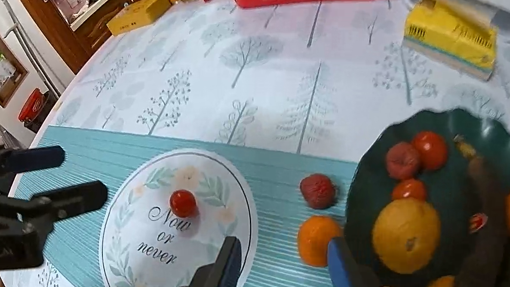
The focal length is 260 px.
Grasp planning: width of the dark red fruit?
Edge to edge, the dark red fruit spans 2.9 centimeters.
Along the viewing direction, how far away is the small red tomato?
The range from the camera to the small red tomato is 23.5 centimeters.
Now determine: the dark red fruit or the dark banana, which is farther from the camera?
Between the dark banana and the dark red fruit, the one that lies farther from the camera is the dark red fruit.
